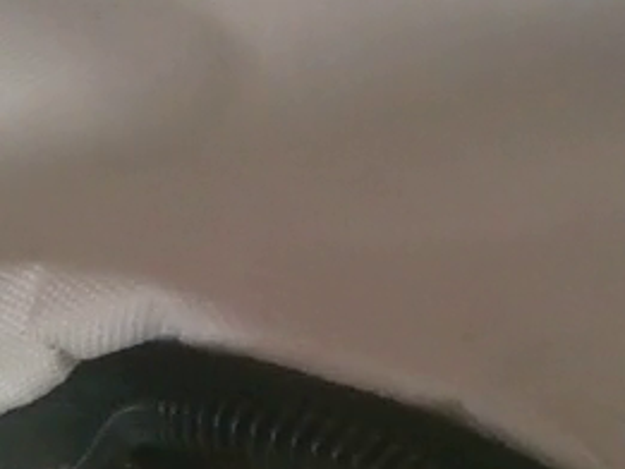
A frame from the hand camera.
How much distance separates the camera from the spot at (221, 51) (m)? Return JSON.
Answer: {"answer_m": 0.216}
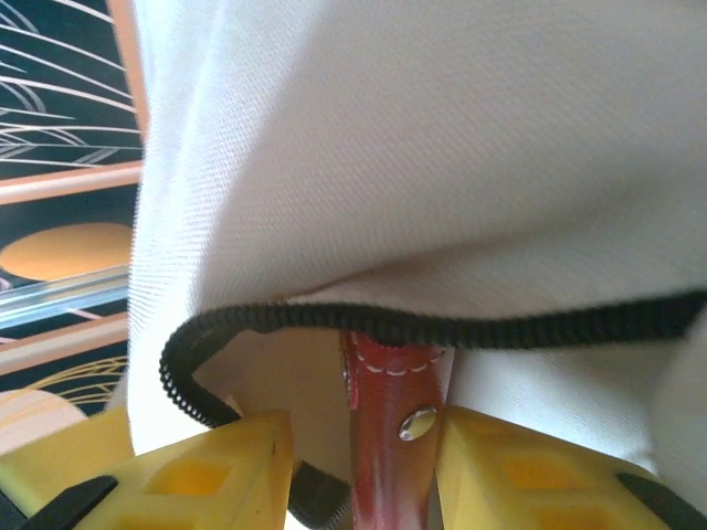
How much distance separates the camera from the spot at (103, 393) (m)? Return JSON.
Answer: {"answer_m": 0.640}
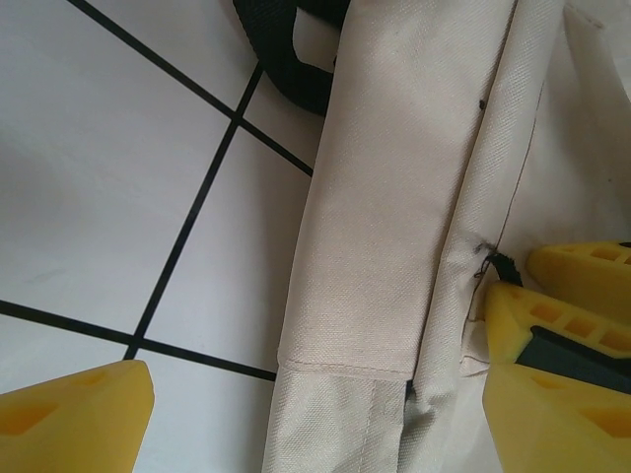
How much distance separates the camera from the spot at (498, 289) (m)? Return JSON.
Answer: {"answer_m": 0.169}
